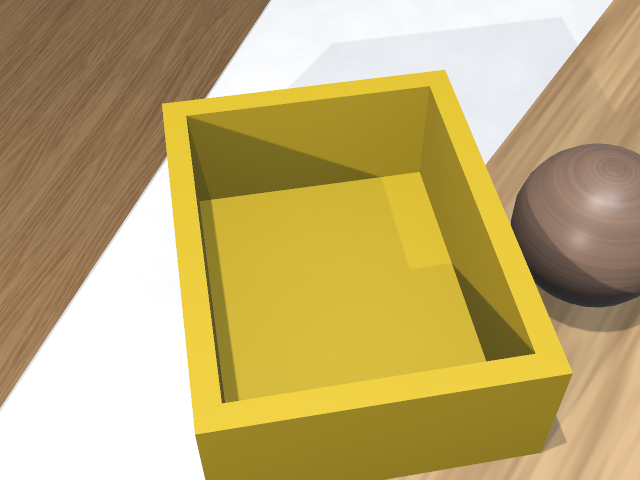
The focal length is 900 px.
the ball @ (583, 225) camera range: 0.28 meters.
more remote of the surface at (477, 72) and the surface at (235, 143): The surface at (477, 72).
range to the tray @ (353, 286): 0.32 meters.
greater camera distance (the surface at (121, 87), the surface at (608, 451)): The surface at (121, 87).
